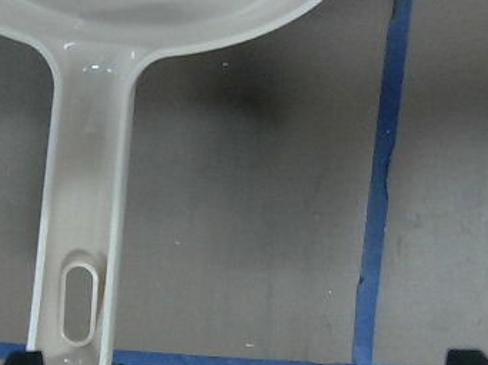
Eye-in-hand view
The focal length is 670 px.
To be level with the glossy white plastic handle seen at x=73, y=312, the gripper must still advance 10.0 centimetres.
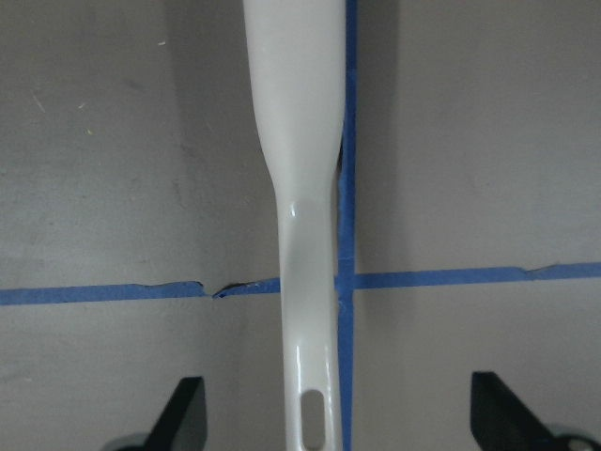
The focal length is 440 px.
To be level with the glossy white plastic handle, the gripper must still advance 1.9 centimetres.
